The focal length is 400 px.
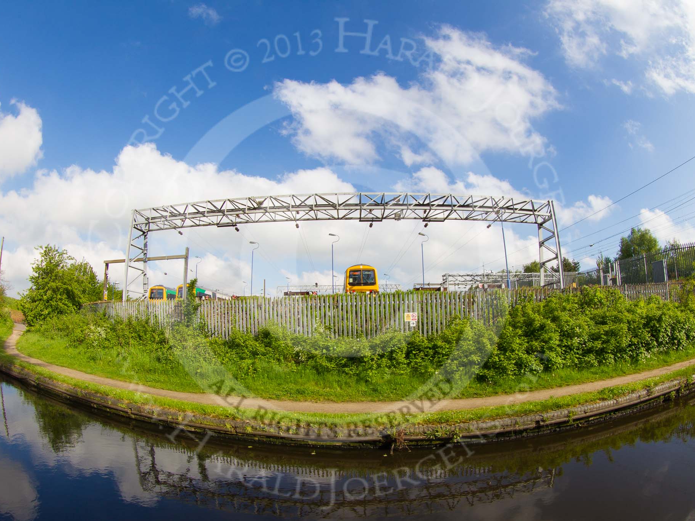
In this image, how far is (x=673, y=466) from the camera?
22.3ft

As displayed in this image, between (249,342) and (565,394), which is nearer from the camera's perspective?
(565,394)

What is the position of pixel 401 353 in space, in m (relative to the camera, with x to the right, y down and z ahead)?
(1.49, 2.59, 11.20)

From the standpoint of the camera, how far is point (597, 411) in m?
9.04

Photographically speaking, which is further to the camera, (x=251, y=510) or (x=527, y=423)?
(x=527, y=423)

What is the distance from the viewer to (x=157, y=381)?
12.2 meters

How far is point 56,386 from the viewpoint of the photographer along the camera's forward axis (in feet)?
41.8

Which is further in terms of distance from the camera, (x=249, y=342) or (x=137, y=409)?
(x=249, y=342)

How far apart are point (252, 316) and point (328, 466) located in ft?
23.6

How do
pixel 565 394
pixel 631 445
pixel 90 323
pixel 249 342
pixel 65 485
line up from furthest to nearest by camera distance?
pixel 90 323
pixel 249 342
pixel 565 394
pixel 631 445
pixel 65 485

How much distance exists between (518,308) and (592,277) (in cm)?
2098

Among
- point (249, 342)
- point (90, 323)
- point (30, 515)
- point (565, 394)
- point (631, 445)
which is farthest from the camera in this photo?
point (90, 323)

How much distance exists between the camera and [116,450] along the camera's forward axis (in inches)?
309

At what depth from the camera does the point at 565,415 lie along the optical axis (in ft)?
28.3

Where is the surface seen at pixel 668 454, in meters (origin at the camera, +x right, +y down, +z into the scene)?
(5.66, 3.44, 7.30)

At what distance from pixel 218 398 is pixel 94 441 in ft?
9.46

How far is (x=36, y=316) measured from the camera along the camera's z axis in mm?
23825

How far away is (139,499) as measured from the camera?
5939 millimetres

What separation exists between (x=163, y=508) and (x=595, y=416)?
8750 mm

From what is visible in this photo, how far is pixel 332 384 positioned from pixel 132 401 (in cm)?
516

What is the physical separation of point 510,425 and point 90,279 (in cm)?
3253

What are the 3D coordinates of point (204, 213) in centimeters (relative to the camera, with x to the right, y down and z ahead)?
(-794, -255, 2181)

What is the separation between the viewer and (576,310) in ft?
44.2
